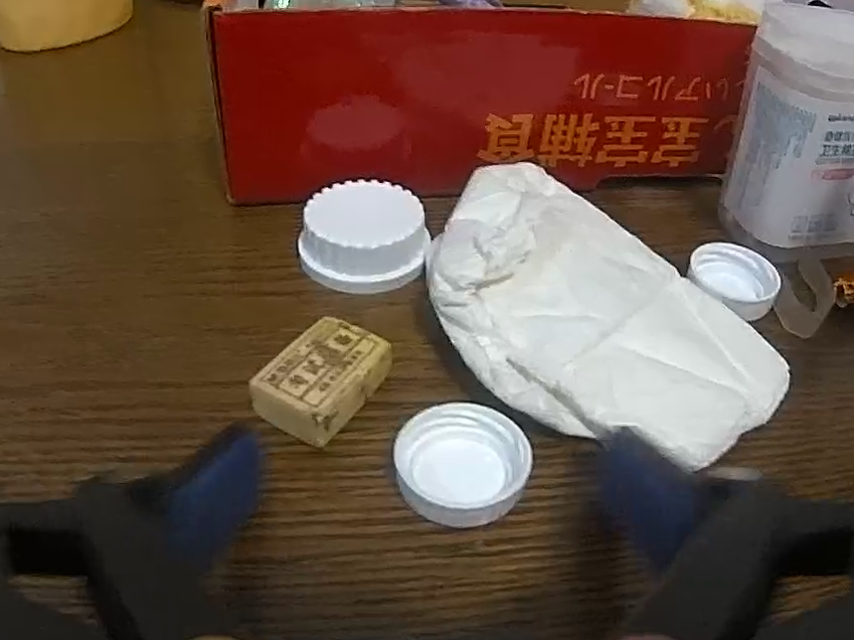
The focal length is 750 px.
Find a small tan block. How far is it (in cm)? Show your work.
Location: (321, 382)
Opposite edges: (275, 428), (365, 329)
Size in pixels = √((365 - 275)² + (428 - 329)²) = 134 px
True size ≈ 3.3 cm
Depth = focal length · true size / size in pixels = 750 · 3.3 / 134 = 18.5 cm
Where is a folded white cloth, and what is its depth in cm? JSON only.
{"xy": [588, 319], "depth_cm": 18.6}
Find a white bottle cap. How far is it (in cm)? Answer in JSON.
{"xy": [463, 463], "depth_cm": 15.8}
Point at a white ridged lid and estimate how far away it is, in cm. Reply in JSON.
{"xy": [364, 233], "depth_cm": 21.5}
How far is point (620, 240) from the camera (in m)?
0.22
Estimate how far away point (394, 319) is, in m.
0.21
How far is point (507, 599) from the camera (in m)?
0.14
